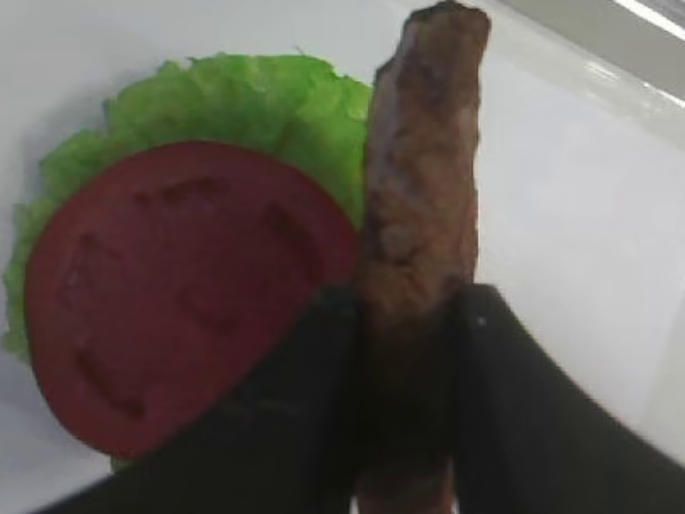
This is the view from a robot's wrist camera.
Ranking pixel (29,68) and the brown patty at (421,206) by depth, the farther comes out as pixel (29,68).
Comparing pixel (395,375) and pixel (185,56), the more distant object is pixel (185,56).
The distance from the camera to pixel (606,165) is 259 mm.
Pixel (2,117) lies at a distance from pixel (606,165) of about 179 mm.
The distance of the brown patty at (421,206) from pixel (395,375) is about 23 mm.
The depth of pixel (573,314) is 258 mm.
